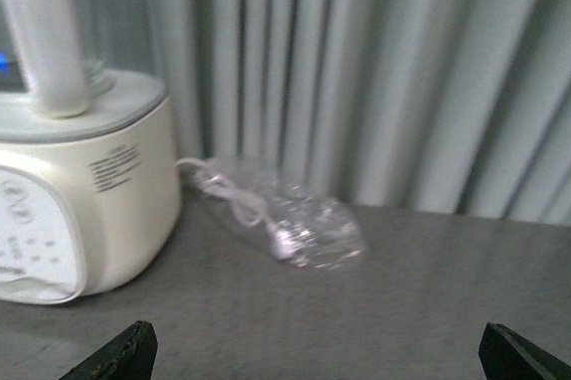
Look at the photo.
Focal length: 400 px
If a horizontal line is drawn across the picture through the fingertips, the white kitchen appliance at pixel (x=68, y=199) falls above it.
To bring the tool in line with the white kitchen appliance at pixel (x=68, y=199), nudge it left.
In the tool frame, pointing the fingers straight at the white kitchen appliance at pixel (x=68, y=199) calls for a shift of 0.163 m left and 0.049 m down.
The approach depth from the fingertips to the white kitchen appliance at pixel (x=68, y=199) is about 0.195 m.
